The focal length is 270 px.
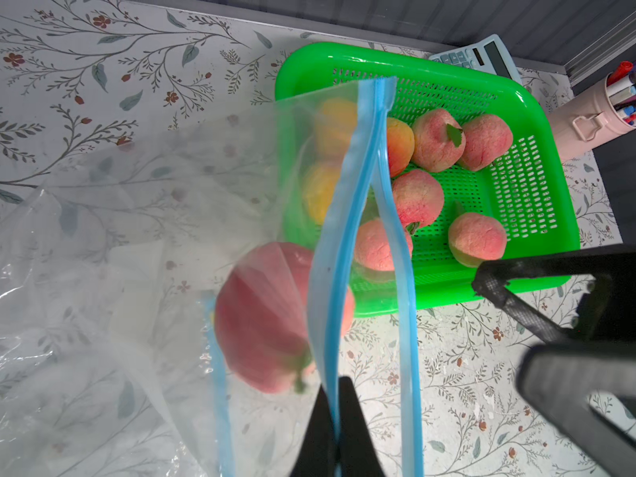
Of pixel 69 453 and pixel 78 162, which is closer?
pixel 69 453

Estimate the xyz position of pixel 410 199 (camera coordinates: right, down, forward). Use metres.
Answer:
(0.106, -0.042, 0.296)

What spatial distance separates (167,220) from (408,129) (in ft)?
0.938

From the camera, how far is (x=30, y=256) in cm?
27.2

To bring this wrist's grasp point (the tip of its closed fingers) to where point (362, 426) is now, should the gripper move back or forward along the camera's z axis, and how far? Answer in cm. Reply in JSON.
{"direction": "back", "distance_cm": 2.5}

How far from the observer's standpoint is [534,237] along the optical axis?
348mm

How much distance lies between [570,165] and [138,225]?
2.397 feet

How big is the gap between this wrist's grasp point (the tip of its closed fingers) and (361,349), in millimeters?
247

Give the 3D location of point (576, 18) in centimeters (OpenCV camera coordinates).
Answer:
(48.8, -39.0, 46.2)

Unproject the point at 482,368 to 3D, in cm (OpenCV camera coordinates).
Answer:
(23.2, 17.1, 35.7)

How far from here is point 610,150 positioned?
529mm

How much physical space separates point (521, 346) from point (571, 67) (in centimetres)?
62.6

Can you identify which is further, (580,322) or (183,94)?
(183,94)

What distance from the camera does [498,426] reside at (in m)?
0.344

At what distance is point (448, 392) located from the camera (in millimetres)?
338

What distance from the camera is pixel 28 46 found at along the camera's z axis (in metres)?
0.308

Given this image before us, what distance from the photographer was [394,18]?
1.403ft

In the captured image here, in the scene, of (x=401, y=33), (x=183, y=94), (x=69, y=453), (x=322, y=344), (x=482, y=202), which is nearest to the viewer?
(x=322, y=344)

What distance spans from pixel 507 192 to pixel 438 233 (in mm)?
128

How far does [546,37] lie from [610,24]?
0.419 ft

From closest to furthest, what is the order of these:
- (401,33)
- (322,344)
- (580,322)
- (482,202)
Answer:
(322,344)
(580,322)
(482,202)
(401,33)

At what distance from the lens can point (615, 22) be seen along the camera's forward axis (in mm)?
478

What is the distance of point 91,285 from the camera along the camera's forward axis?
278 millimetres

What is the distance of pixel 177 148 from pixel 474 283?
0.329 meters

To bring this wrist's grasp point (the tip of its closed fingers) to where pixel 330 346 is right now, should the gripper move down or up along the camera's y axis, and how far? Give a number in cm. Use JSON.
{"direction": "up", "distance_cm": 1.9}

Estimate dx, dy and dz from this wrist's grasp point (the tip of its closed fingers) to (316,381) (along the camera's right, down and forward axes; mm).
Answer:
(-8, 33, 73)

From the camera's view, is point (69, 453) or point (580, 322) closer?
point (580, 322)
